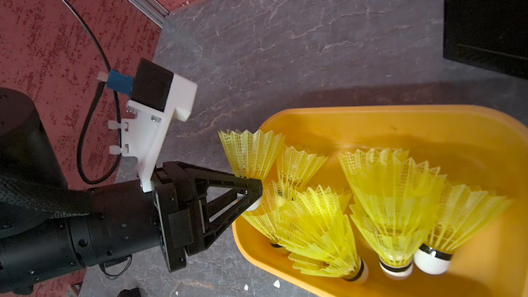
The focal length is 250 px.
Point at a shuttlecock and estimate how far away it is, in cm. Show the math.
Pixel: (469, 206)
Edge pixels: (443, 272), (480, 188)
Size in pixels = sqrt((480 - 443)**2 + (272 - 188)**2) = 92 px
Actual size ~ 7.3 cm
Distance from the camera = focal length * actual size / size in pixels = 250 * 7.3 / 92 = 19.8 cm
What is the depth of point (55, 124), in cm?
57.6
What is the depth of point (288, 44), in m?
0.392
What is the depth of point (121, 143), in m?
0.197
